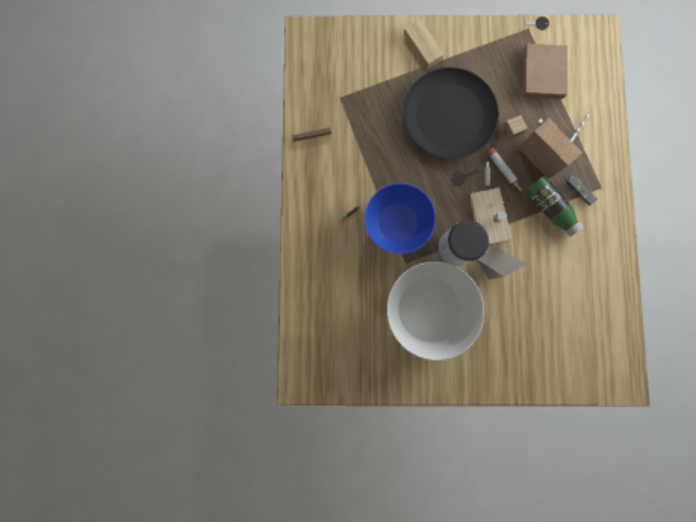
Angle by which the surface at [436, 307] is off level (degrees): 0
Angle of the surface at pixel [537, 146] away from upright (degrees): 1
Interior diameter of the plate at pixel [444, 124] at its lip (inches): 7
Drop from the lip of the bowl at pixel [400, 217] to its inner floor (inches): 2
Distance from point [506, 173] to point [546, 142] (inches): 4
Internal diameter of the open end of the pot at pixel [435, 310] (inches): 6
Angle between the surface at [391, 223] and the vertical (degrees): 90
